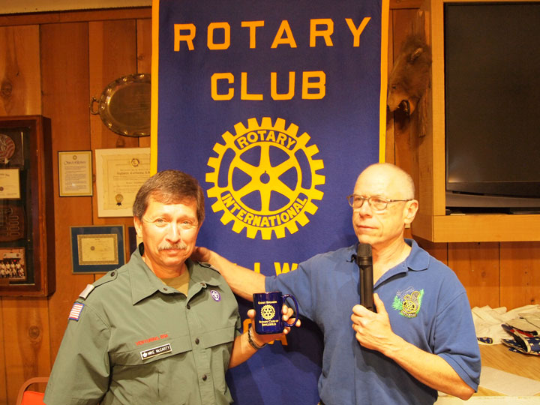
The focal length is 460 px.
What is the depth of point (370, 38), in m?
1.332
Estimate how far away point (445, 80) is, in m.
1.400
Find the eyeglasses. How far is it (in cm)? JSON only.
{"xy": [371, 202], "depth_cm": 109.9}
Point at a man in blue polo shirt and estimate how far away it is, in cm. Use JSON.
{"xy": [403, 305], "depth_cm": 106.9}
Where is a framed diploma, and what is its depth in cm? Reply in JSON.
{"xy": [120, 179], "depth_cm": 162.1}
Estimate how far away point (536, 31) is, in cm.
141.5
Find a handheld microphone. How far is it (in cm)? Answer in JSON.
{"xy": [365, 274], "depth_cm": 101.3}
